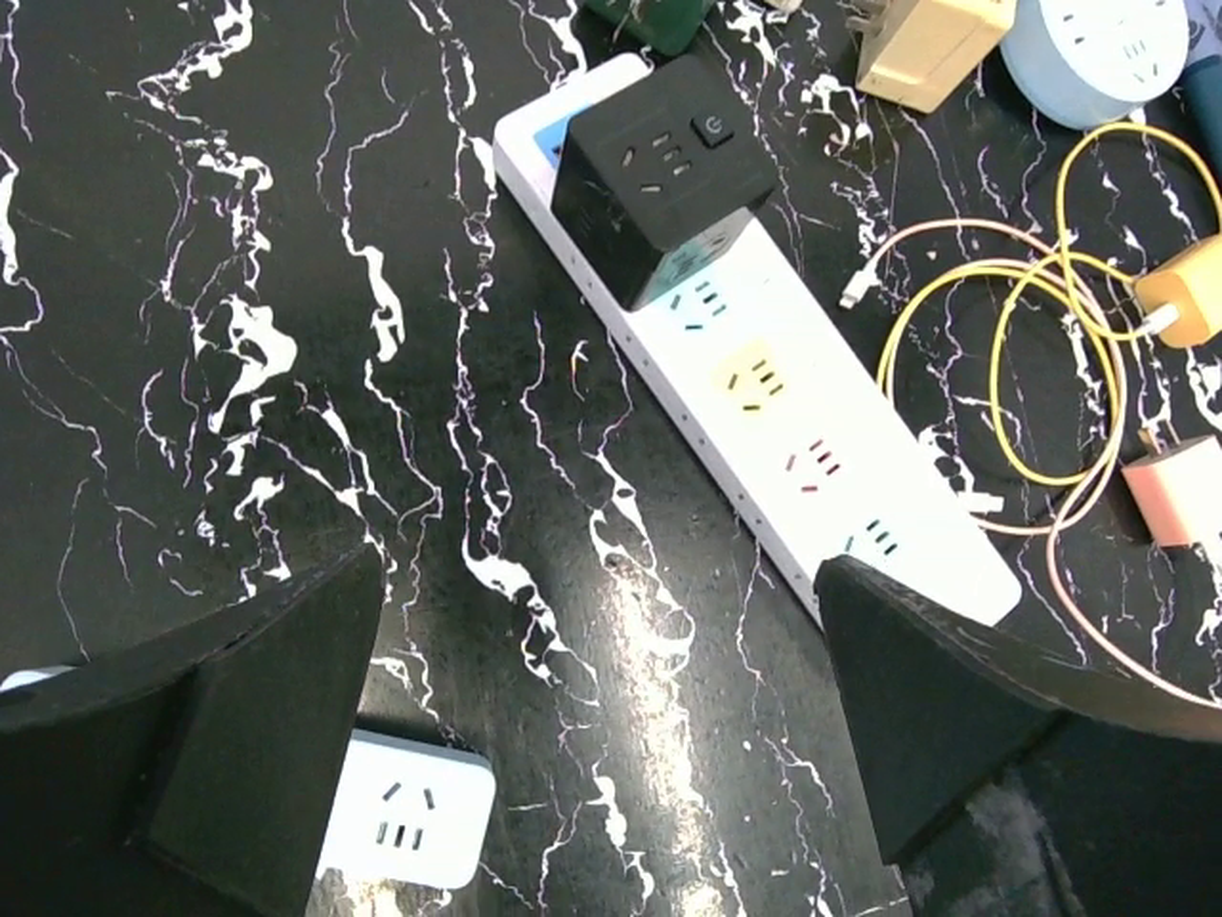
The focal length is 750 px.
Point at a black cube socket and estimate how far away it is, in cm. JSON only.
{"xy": [663, 176], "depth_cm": 25.9}
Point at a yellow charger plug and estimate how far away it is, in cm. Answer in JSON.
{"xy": [1186, 285], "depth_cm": 36.9}
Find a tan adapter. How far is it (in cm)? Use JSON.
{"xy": [923, 46], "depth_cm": 34.9}
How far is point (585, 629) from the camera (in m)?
0.317
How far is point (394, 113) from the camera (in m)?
0.339
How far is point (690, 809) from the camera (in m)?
0.313
